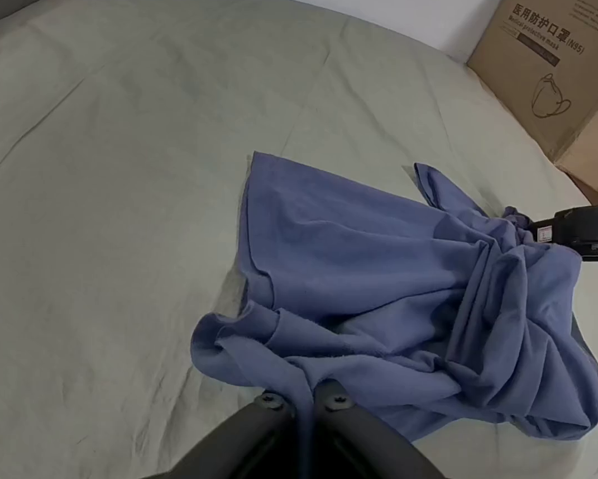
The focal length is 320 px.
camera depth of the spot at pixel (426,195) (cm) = 32.1
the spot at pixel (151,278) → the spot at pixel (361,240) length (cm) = 15.2
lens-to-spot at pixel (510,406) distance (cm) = 16.1
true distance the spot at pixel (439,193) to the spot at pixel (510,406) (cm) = 22.4
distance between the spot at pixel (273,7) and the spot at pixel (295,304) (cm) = 80.5
